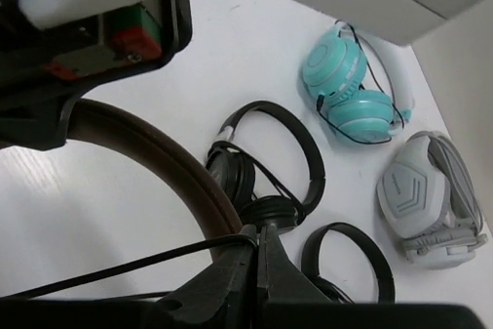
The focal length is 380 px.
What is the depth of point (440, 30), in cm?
61.6
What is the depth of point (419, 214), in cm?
48.7
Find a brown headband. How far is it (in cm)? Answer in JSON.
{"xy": [99, 123], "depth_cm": 15.1}
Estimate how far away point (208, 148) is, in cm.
42.7
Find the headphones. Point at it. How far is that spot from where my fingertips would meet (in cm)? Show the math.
Where the fingertips would meet: pixel (258, 233), depth ≈ 14.9 cm
Headphones: pixel (231, 166), depth ≈ 37.0 cm
Ahead = object depth − fingertip depth = 37.0 − 14.9 = 22.1 cm
Right of the fingertips ≈ -3.5 cm
Down from the fingertips ≈ -3.6 cm
Total distance = √(ahead² + right² + down²) = √(22.1² + (-3.5)² + (-3.6)²) = 22.7 cm
